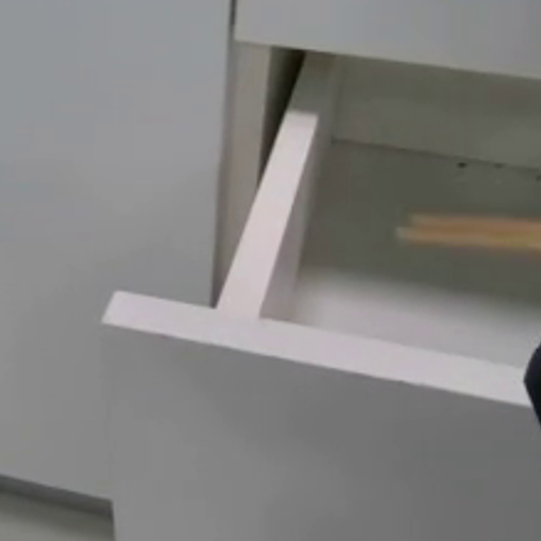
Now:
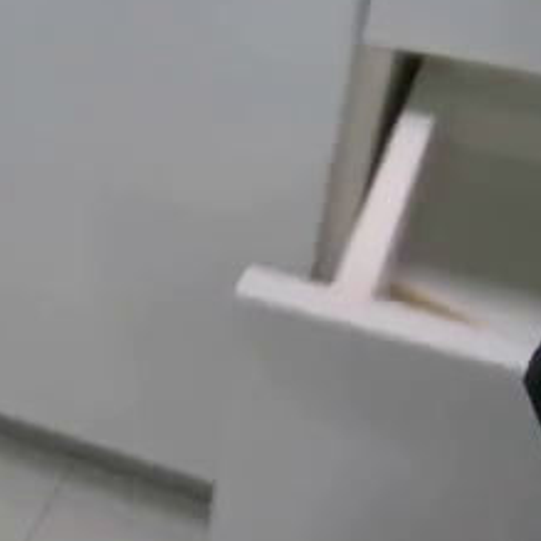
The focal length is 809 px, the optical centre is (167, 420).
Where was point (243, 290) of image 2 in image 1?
[110, 317]
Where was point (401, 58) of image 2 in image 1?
[282, 53]
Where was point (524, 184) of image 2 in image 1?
[423, 177]
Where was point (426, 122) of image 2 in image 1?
[310, 120]
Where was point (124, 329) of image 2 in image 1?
[26, 358]
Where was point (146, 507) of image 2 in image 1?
[73, 538]
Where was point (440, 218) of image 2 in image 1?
[341, 218]
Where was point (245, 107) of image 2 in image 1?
[123, 117]
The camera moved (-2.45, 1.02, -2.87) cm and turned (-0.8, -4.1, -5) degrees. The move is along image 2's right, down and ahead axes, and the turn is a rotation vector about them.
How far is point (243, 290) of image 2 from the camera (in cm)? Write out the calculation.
Same point in image 1: (110, 317)
Lens distortion: small
With the camera's turn undone = (110, 317) rotated by (0.8, 4.1, 5) degrees = (178, 304)
Shift in x = 178 - 243 = -65 px
Pixels from centre = 178 - 167 = 11 px
Depth = (focal length * move right - pixels from centre * move ahead) / shift = (809 * (-2.45) - 11 * (-2.87)) / (-65) = (-1982.05 - (-31.57)) / (-65) = -1950.48 / (-65) = 30.0 cm
